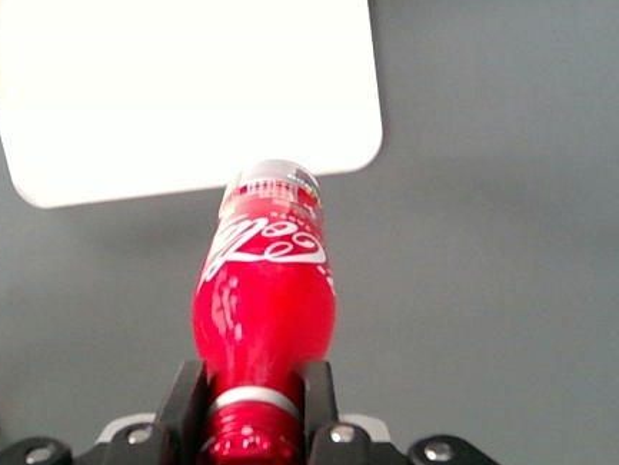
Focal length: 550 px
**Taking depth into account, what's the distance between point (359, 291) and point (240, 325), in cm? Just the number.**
41.4

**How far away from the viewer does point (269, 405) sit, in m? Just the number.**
0.131

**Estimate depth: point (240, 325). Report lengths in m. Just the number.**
0.151

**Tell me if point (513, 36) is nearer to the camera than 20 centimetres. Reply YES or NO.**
NO

